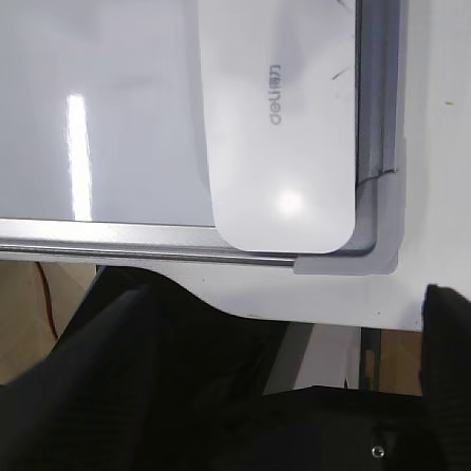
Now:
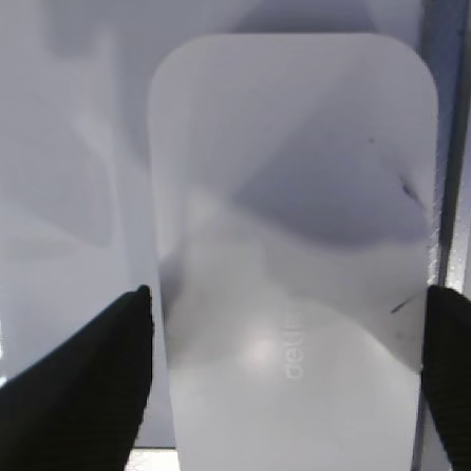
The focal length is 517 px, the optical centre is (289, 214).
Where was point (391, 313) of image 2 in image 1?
[332, 79]
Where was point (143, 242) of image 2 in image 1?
[200, 77]
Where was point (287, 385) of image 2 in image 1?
[273, 133]
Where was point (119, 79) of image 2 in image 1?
out of view
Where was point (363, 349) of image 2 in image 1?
[317, 106]
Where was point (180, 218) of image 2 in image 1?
[213, 23]
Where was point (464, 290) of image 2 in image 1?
[412, 119]
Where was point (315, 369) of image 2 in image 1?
[289, 120]
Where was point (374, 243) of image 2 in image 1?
[320, 34]
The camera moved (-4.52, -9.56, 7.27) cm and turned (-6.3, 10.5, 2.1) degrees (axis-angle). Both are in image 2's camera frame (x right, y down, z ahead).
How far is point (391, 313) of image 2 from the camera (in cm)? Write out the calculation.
Same point in image 1: (332, 79)
Lens distortion: small
With the camera's turn undone = (332, 79) rotated by (6.3, -10.5, -2.1) degrees = (230, 16)
Shift in y = 16 - 313 = -297 px
Pixels from centre = 16 - 214 = -198 px
Depth = (focal length * move down - pixels from centre * move ahead) / shift = (517 * (-9.56) - (-198) * 7.27) / (-297) = (-4942.52 - (-1439.46)) / (-297) = -3503.06 / (-297) = 11.8 cm
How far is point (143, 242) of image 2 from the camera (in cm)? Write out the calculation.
Same point in image 1: (200, 77)
Lens distortion: small
With the camera's turn undone = (200, 77) rotated by (6.3, -10.5, -2.1) degrees = (86, 10)
Shift in y = 10 - 242 = -232 px
Pixels from centre = 10 - 214 = -204 px
Depth = (focal length * move down - pixels from centre * move ahead) / shift = (517 * (-9.56) - (-204) * 7.27) / (-232) = (-4942.52 - (-1483.08)) / (-232) = -3459.44 / (-232) = 14.9 cm
